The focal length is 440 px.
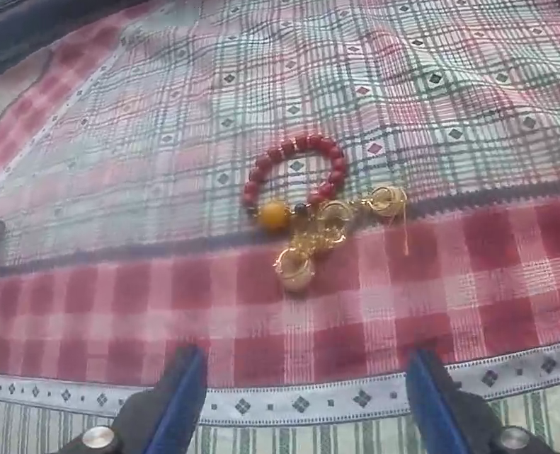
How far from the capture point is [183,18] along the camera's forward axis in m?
0.407

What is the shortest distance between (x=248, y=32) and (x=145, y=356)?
0.289 m

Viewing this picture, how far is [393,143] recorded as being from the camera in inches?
10.34

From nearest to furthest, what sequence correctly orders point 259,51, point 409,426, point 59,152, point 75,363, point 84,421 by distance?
point 409,426 < point 84,421 < point 75,363 < point 259,51 < point 59,152

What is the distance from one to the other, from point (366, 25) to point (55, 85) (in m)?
0.355

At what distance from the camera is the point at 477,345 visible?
0.645 ft

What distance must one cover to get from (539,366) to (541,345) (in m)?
0.011

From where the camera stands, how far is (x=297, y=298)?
24.1cm

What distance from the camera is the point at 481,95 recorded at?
259 mm

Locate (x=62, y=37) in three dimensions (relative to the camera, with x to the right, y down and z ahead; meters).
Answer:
(-0.279, -0.242, 0.467)

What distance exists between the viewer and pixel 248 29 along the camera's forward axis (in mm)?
371

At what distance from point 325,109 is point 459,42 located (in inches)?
4.78

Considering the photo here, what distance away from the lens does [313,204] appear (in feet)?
0.855

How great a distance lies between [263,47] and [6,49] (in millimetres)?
442

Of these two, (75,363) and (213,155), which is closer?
(75,363)

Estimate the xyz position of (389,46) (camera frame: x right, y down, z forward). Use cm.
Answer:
(8.2, -13.8, 30.3)

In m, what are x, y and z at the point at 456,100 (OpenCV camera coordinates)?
(0.118, -0.087, 0.268)

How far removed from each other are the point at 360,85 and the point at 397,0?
0.119 meters

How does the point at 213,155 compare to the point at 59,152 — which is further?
the point at 59,152

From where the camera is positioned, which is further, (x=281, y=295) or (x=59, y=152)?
(x=59, y=152)

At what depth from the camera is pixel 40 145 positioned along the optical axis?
39.8 cm

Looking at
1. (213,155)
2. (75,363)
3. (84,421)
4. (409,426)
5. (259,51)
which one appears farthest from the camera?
(259,51)

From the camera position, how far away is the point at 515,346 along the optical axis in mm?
190
